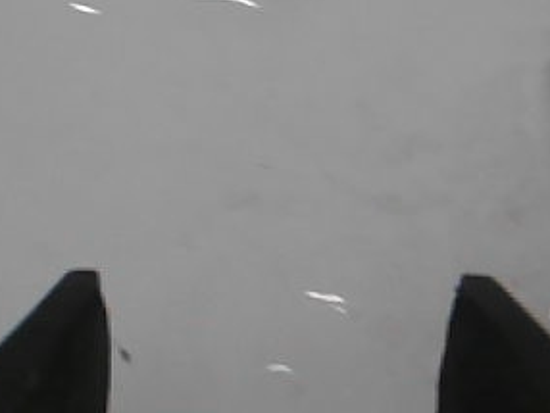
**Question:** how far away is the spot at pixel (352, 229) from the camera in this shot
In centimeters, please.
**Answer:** 24.7 cm

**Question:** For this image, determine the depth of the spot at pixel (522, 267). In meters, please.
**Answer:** 0.260 m

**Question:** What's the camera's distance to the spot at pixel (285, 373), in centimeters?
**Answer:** 23.6 cm

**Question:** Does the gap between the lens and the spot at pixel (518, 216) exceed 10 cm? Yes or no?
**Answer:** yes

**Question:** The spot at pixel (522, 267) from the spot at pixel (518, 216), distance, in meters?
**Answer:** 0.014 m

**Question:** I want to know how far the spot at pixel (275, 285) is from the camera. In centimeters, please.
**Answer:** 23.9 cm

